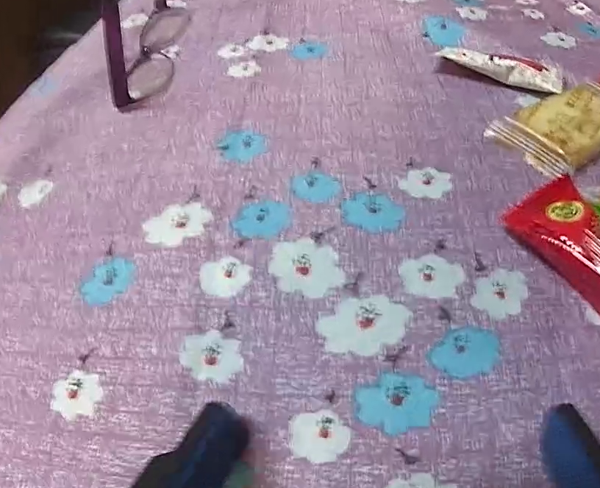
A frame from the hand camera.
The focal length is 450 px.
(1) the depth at point x=250, y=183?
Solution: 7.2 inches
(2) Is point x=332, y=430 at a shallower depth than point x=446, y=84? Write 1 for yes and 0 for no.
Solution: 1
(3) Depth to point x=432, y=153, please.
Solution: 7.3 inches
(4) Depth estimate for point x=315, y=163, please.
Solution: 7.4 inches
